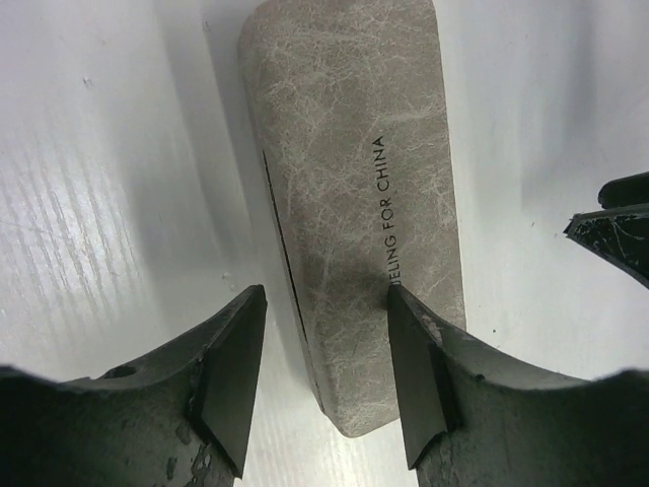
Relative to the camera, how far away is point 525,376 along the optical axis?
0.066 metres

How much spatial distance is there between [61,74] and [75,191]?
0.120ft

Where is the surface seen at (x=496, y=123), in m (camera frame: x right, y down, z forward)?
(0.080, -0.058, 0.191)

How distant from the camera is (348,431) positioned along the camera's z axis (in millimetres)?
153

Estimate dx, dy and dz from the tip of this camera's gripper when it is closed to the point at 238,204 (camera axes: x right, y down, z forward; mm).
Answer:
(-33, -34, 3)

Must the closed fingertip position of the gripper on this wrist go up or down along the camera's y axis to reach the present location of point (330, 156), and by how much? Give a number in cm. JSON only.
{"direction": "up", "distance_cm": 4.7}

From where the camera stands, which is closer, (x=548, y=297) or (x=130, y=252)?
(x=130, y=252)

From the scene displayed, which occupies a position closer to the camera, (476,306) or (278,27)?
(278,27)

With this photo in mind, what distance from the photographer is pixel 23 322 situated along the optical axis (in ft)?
0.435

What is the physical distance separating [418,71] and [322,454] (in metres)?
0.175

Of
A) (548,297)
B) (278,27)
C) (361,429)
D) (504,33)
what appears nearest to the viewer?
(278,27)

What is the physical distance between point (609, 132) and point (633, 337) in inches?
5.86

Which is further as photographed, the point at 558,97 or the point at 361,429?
the point at 558,97

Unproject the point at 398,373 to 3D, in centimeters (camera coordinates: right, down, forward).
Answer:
(2.1, 4.1, 12.3)

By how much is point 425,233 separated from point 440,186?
18 millimetres

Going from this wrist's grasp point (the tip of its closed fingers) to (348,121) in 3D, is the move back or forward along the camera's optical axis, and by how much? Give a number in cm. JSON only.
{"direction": "back", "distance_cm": 2.3}

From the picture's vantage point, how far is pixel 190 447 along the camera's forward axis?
68mm

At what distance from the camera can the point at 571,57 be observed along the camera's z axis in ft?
0.657

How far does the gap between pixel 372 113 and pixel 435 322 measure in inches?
2.73

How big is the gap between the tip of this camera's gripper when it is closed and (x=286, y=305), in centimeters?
2.6

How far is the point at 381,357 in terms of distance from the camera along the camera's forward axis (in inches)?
5.92

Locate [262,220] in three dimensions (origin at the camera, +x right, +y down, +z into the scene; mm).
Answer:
(-27, -9, 157)

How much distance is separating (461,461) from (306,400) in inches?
4.89

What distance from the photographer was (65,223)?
13.1 cm

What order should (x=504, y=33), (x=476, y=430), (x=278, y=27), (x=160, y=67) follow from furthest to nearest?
(x=504, y=33)
(x=160, y=67)
(x=278, y=27)
(x=476, y=430)

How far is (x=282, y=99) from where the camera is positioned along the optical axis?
11.7 cm

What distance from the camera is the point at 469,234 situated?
0.651ft
